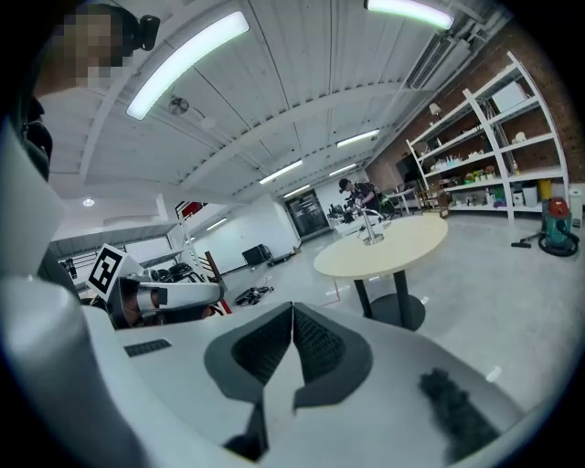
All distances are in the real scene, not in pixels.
Tell me how far it is between the spot at (349, 186) and the spot at (293, 287).

218 centimetres

What distance is the spot at (293, 287) from the camera at?

262 centimetres

What's the range from the camera to the spot at (178, 222)?

174 centimetres

Compared with the spot at (327, 188), is the spot at (349, 186) closer to the camera?

yes

What distance separates the spot at (237, 161) from the camera?

272 centimetres

